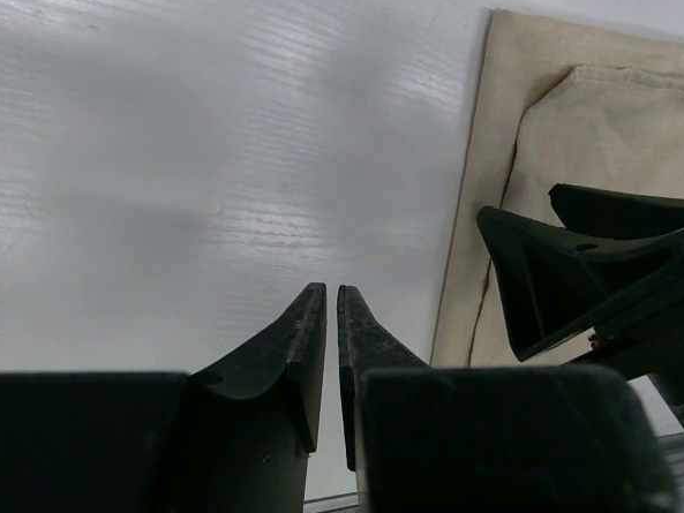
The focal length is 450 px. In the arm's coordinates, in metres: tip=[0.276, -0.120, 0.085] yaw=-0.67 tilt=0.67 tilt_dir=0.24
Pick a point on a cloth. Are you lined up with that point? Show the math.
Cloth: at (621, 115)
Going straight down, the gripper lands at: (266, 223)
Error right in the picture ≈ 0.233 m
Error up in the picture ≈ 0.038 m
Picture right, in the arm's axes = (cos(yaw), sin(yaw)) = (cos(-0.67), sin(-0.67)) = (0.784, -0.621)
Picture up, in the arm's axes = (-sin(yaw), cos(yaw)) = (0.621, 0.784)
Move = error right × picture right + error up × picture up = 0.233 × (0.784, -0.621) + 0.038 × (0.621, 0.784) = (0.206, -0.115) m
Target = tip + move = (0.276, -0.120) + (0.206, -0.115) = (0.482, -0.235) m
Distance to move = √(0.206² + (-0.115)²) = 0.236 m
Lined up (within 0.02 m)? 0.236 ≥ 0.02, so no
